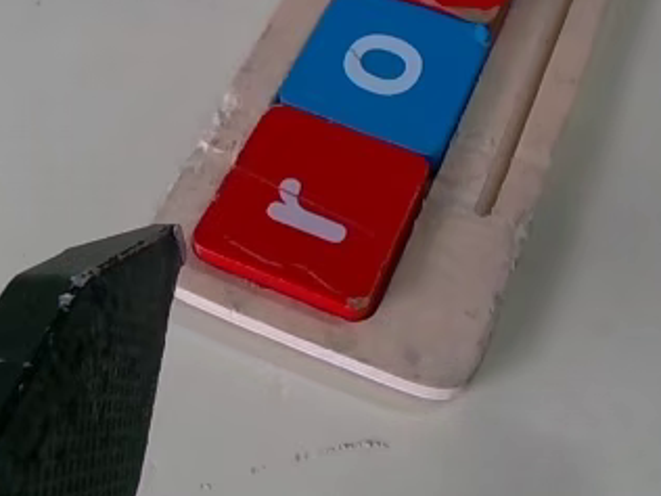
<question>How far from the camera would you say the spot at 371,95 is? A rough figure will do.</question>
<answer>Around 14 cm.</answer>
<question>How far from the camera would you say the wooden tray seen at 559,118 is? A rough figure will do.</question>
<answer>Around 15 cm.</answer>
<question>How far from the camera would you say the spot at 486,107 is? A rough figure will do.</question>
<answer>Around 15 cm.</answer>
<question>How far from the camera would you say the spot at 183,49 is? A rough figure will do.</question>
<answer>Around 16 cm.</answer>
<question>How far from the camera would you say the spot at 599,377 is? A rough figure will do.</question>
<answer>Around 14 cm.</answer>
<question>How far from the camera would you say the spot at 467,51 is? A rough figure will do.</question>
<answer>Around 15 cm.</answer>
